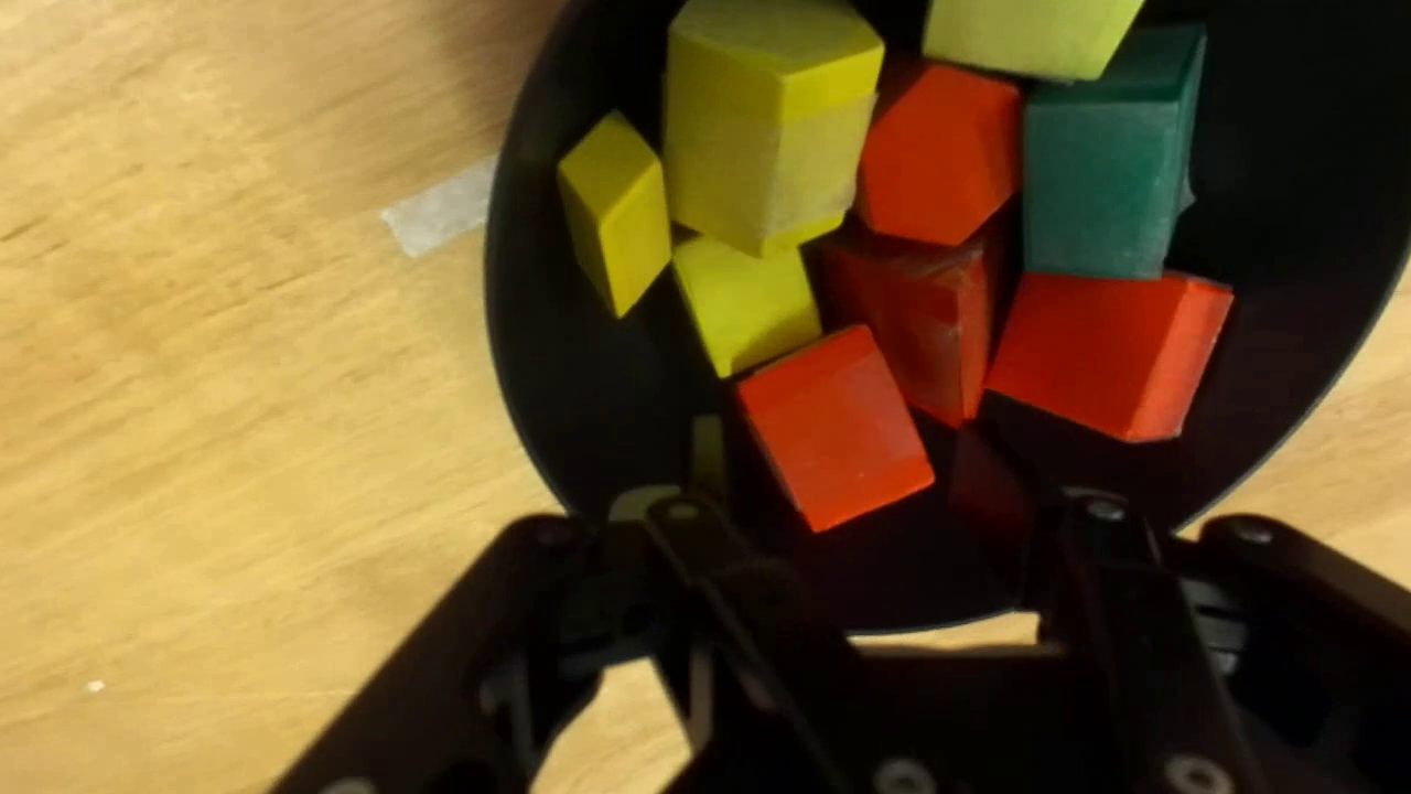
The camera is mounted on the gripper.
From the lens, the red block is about 0.18 metres away.
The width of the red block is 0.03 metres.
